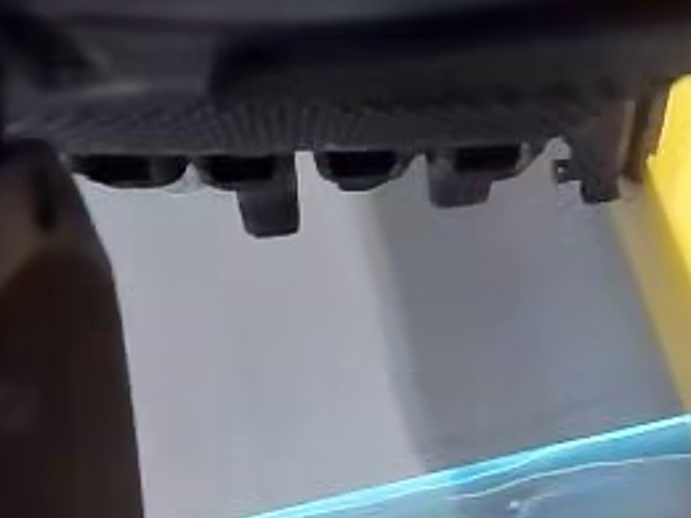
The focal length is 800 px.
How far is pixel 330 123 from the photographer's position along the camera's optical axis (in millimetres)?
75

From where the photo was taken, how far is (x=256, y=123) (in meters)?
0.07

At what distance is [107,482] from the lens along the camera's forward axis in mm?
67

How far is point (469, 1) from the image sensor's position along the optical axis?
60 mm

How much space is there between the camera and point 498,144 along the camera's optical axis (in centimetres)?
8.6

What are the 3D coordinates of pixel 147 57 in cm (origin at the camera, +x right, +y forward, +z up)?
(-1.5, 6.0, 1.5)

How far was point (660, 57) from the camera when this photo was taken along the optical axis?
0.222 feet

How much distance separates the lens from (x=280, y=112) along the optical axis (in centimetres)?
7.2

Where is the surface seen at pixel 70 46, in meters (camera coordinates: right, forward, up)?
(-0.020, 0.057, 0.015)

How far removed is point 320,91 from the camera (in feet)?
0.22

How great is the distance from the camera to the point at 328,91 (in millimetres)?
68
